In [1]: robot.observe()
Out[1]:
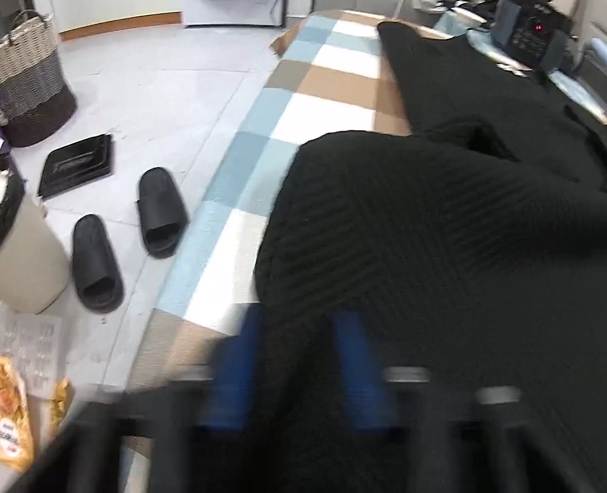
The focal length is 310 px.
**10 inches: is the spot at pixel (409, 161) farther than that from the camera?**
No.

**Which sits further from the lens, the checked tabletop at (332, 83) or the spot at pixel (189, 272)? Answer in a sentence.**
Of the spot at pixel (189, 272) and the checked tabletop at (332, 83), the more remote from the camera is the checked tabletop at (332, 83).

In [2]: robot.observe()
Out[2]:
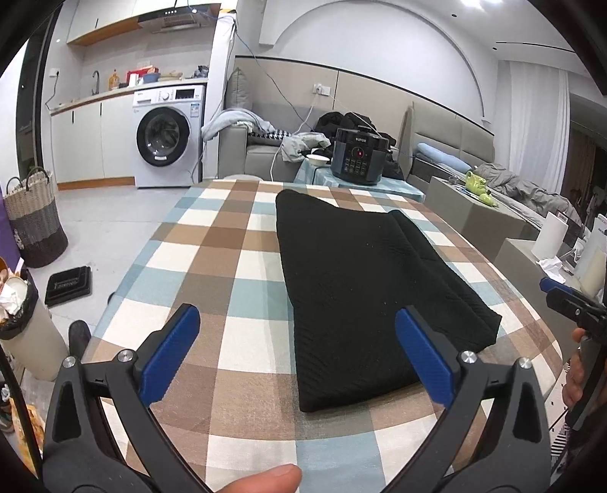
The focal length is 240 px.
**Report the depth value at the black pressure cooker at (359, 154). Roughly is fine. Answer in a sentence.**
The estimated depth of the black pressure cooker at (359, 154) from the camera is 40 inches.

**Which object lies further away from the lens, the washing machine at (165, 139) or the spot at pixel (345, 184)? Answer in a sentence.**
Checking the washing machine at (165, 139) against the spot at pixel (345, 184), the farther from the camera turns out to be the washing machine at (165, 139).

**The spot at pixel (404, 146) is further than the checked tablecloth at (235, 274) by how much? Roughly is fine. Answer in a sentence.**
The camera's distance to the spot at pixel (404, 146) is greater than its distance to the checked tablecloth at (235, 274) by 92 inches.

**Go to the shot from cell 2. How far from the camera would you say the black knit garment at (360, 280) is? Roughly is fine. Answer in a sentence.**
The black knit garment at (360, 280) appears at a camera distance of 12 inches.

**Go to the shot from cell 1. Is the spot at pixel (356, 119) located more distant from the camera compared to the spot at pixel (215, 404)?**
Yes.

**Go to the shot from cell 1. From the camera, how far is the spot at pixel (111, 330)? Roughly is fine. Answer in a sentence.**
The spot at pixel (111, 330) appears at a camera distance of 24 inches.

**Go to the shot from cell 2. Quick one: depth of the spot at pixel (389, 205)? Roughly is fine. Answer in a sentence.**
The spot at pixel (389, 205) has a depth from the camera of 26 inches.

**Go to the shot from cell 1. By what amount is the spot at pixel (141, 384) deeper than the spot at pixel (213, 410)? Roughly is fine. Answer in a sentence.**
Taking the spot at pixel (213, 410) as the reference, the spot at pixel (141, 384) is farther away by 2 inches.

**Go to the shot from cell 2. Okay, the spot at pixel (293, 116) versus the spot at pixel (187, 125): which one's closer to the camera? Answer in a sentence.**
Between the spot at pixel (293, 116) and the spot at pixel (187, 125), the one that comes first in depth is the spot at pixel (187, 125).

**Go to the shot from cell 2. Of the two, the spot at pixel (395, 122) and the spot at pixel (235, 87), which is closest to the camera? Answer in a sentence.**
Of the spot at pixel (235, 87) and the spot at pixel (395, 122), the one nearer the lens is the spot at pixel (235, 87).

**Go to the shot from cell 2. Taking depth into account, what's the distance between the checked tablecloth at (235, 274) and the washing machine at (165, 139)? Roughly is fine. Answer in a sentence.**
The straight-line distance between the checked tablecloth at (235, 274) and the washing machine at (165, 139) is 77 inches.

